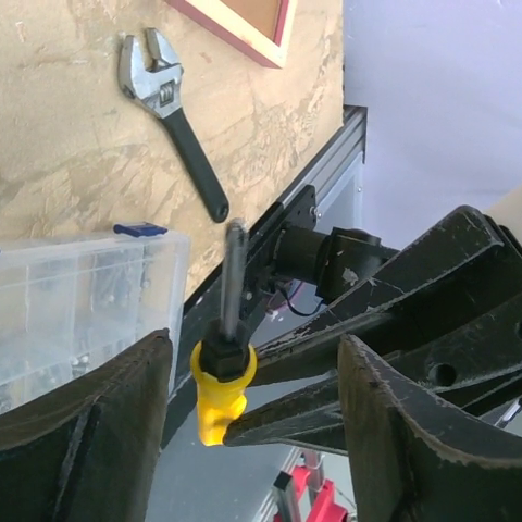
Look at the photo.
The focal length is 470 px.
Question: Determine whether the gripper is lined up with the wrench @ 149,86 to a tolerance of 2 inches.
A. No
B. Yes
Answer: A. No

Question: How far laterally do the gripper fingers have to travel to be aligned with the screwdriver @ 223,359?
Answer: 0.3 inches left

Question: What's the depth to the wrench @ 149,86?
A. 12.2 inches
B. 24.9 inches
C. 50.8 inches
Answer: A. 12.2 inches

